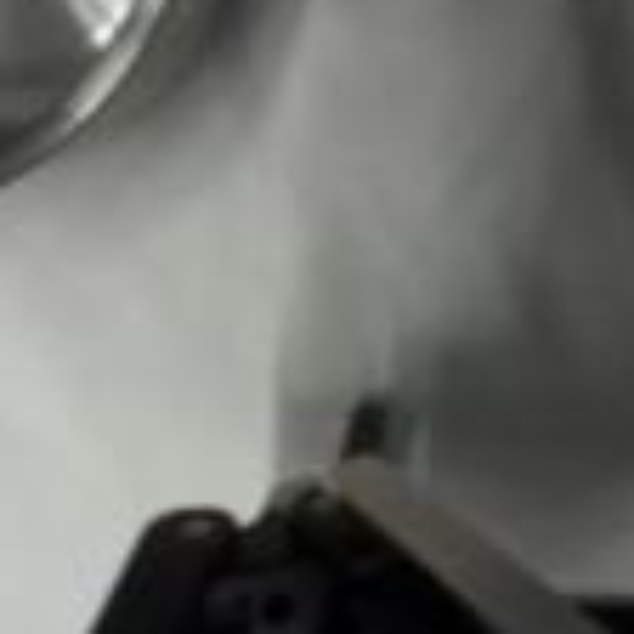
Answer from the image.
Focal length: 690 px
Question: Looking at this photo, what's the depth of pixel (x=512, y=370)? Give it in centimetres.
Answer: About 14.5 centimetres.

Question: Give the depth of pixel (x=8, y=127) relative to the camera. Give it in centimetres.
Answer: About 15.6 centimetres.

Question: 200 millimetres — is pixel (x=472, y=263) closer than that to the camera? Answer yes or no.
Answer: Yes.

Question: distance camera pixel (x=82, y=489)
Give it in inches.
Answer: About 6.8 inches.

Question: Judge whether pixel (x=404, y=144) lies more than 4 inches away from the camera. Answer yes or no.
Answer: Yes.

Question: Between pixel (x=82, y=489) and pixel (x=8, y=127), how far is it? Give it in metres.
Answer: About 0.083 metres.

